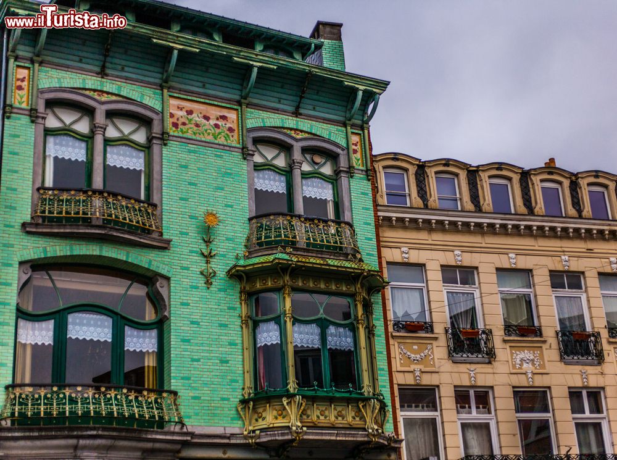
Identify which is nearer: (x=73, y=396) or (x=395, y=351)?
(x=73, y=396)

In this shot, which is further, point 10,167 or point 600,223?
point 600,223

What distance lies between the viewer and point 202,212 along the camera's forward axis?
21.4m

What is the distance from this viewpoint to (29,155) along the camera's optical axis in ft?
65.5

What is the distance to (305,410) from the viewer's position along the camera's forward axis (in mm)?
19500

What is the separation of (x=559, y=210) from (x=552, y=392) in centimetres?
578

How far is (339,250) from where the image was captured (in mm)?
22031

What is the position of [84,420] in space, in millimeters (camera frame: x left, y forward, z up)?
(4521, 17656, -3843)

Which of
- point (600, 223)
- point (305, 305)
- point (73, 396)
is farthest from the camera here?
point (600, 223)

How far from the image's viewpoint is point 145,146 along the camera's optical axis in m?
21.8

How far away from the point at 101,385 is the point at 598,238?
1529 centimetres

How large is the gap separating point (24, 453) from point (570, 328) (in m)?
15.1

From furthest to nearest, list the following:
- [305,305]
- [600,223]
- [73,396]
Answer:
1. [600,223]
2. [305,305]
3. [73,396]

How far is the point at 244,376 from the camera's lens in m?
20.1

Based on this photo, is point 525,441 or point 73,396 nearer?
point 73,396

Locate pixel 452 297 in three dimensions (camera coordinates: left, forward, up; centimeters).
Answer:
(-393, 2391, -185)

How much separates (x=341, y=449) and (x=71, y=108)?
34.0 ft

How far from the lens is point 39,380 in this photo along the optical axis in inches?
727

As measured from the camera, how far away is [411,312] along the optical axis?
23.4 metres

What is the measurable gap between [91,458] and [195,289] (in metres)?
4.72

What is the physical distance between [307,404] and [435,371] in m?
4.39

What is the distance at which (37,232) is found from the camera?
19.1 meters

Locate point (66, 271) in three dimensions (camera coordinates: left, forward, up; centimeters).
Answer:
(545, 1970, -94)
